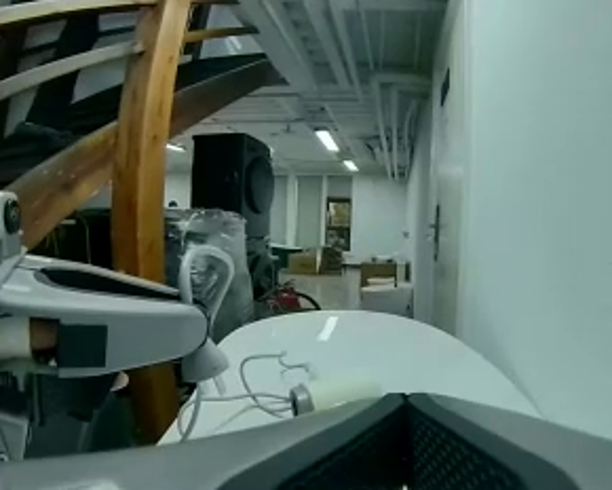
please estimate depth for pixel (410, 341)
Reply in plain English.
The distance from the camera to pixel (410, 341) comes out to 2.3 feet.

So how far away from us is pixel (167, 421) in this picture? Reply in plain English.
From the look of it, pixel (167, 421) is 4.4 feet from the camera.

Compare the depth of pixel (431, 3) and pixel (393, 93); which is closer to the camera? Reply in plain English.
Of pixel (431, 3) and pixel (393, 93), nearest the camera position is pixel (431, 3).

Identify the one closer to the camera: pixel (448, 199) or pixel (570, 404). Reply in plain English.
In the comparison between pixel (448, 199) and pixel (570, 404), the closer to the camera is pixel (570, 404).

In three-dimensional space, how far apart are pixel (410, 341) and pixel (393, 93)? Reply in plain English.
The distance of pixel (410, 341) from pixel (393, 93) is about 8.0 feet.

